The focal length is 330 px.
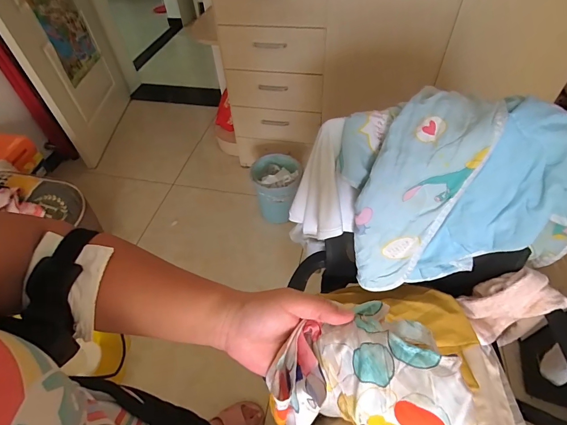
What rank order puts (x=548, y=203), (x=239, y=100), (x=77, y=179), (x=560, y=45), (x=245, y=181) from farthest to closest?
(x=77, y=179)
(x=245, y=181)
(x=239, y=100)
(x=560, y=45)
(x=548, y=203)

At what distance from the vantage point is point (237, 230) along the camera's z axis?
1.627 meters

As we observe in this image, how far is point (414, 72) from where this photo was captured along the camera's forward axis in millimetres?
1345

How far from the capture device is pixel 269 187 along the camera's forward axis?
142.0 cm

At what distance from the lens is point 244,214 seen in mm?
1662

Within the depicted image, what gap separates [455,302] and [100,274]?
75.7cm

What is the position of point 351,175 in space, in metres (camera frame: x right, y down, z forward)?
(0.128, -0.071, 0.618)

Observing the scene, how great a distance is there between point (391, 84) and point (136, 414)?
1420mm

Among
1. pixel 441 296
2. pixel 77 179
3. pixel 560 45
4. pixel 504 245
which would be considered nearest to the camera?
pixel 504 245

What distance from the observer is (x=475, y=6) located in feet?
3.736

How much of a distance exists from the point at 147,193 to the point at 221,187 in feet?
1.330

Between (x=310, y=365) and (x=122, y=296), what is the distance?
0.168 metres

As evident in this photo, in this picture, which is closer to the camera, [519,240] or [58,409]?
[58,409]

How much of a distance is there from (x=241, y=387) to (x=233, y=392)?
3.1 centimetres

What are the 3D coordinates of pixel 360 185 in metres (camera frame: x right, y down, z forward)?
(0.148, -0.051, 0.629)

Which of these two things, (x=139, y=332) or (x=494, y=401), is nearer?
(x=139, y=332)

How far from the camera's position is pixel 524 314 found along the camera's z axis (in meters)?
0.688

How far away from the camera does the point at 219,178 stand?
74.24 inches

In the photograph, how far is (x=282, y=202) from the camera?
1.468 metres

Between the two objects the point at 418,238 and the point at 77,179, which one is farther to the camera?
the point at 77,179

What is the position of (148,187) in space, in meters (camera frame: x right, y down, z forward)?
(-0.748, -0.136, 1.806)

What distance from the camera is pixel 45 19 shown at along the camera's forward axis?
1.588 m

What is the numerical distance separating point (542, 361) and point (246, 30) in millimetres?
1510
